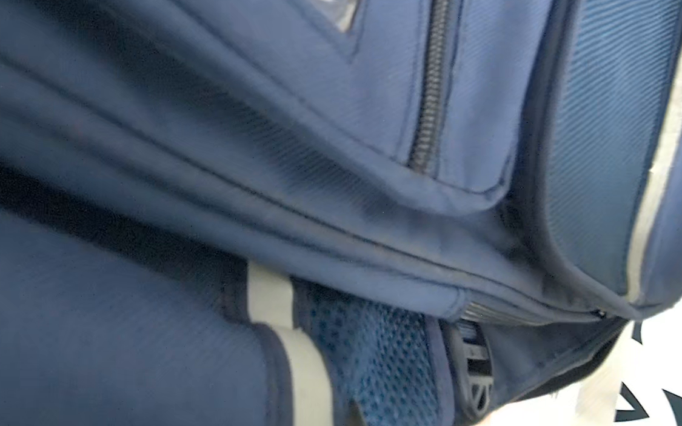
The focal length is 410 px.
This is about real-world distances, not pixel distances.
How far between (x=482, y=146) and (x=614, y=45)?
2.92 inches

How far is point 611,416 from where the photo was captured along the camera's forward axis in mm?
636

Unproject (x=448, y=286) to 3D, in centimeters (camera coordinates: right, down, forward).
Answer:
(3.0, 1.9, 11.6)

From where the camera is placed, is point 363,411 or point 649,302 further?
point 649,302

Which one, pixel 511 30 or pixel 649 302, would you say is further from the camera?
pixel 649 302

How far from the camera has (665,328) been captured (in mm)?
660

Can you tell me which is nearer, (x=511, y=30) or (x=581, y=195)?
(x=511, y=30)

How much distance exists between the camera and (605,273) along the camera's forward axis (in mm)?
168

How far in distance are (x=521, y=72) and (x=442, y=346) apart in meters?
0.075

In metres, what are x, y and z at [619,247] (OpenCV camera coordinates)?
(0.111, 0.013, 0.170)

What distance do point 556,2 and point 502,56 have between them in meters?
0.029

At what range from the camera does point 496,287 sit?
0.131 metres

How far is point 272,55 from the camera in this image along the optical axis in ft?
0.204

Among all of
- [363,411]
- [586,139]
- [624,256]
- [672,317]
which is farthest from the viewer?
[672,317]

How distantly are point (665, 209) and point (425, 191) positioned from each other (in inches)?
5.63

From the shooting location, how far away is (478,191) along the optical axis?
4.06 inches

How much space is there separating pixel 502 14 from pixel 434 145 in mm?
42

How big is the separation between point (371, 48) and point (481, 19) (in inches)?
1.47

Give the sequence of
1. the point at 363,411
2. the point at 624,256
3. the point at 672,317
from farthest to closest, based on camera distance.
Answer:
the point at 672,317, the point at 624,256, the point at 363,411

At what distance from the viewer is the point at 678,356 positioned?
651 mm

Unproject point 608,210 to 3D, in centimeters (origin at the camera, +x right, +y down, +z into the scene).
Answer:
(10.0, -0.1, 15.9)

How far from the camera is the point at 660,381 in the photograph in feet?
2.187

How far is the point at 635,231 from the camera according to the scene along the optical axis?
0.171 m
